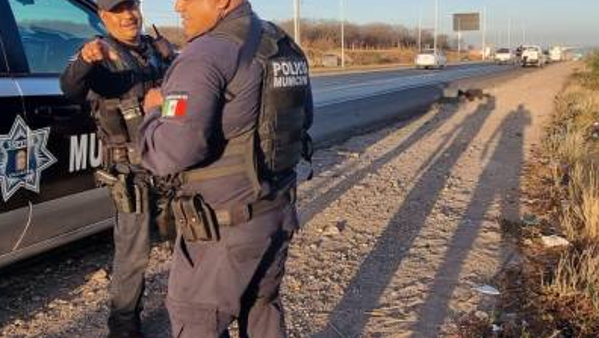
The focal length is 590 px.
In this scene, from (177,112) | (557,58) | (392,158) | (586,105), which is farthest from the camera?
(557,58)

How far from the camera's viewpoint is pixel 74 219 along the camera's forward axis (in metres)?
3.72

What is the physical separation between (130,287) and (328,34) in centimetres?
7951

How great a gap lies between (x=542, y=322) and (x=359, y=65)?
47.5 m

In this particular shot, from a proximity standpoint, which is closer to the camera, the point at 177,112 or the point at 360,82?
the point at 177,112

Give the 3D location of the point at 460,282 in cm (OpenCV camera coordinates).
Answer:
(111, 78, 391)

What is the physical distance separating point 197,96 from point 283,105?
325 mm

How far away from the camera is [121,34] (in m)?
3.20

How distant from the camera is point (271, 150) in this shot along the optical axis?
81.6 inches

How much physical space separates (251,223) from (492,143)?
8.50 metres

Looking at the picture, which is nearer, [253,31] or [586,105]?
[253,31]

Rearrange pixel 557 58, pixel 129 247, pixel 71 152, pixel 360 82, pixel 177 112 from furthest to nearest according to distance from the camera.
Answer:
1. pixel 557 58
2. pixel 360 82
3. pixel 71 152
4. pixel 129 247
5. pixel 177 112

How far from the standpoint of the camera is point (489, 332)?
10.3 feet

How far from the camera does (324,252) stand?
4.56 metres

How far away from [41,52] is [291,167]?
2.28 m

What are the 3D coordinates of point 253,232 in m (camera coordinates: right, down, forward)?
(-0.15, 0.22, 2.08)

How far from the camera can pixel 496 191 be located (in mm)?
6484

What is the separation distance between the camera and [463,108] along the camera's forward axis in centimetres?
1555

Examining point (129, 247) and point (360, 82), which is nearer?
point (129, 247)

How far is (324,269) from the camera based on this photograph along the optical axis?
13.9ft

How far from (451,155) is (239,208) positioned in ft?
23.7

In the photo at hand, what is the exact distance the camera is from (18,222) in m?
3.33

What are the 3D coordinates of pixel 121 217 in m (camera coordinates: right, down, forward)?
(-0.88, 0.25, 3.10)
